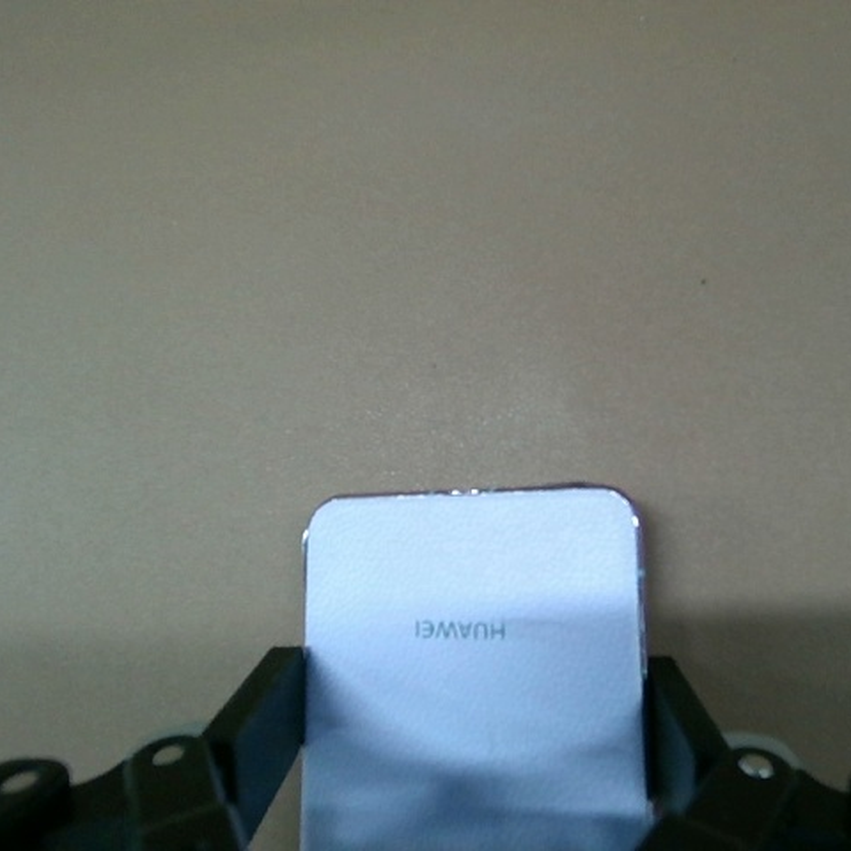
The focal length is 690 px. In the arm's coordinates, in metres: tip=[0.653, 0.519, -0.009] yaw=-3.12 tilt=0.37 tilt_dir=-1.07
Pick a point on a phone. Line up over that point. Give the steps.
Phone: at (472, 612)
Going straight down, the gripper lands at: (480, 677)
Offset right in the picture: about 0.004 m
Offset up in the picture: about 0.017 m
Picture right, in the arm's axes = (cos(yaw), sin(yaw)) = (cos(-3.12), sin(-3.12)) = (-1.000, -0.022)
Picture up, in the arm's axes = (-sin(yaw), cos(yaw)) = (0.022, -1.000)
Move = offset right * picture right + offset up * picture up = 0.004 * (-1.000, -0.022) + 0.017 * (0.022, -1.000) = (-0.004, -0.017) m
Target = tip + move = (0.653, 0.519) + (-0.004, -0.017) = (0.649, 0.502) m
Length of the move = sqrt((-0.004)^2 + (-0.017)^2) = 0.017 m
Lined up before moving (within 0.02 m)? 0.017 < 0.02, so yes
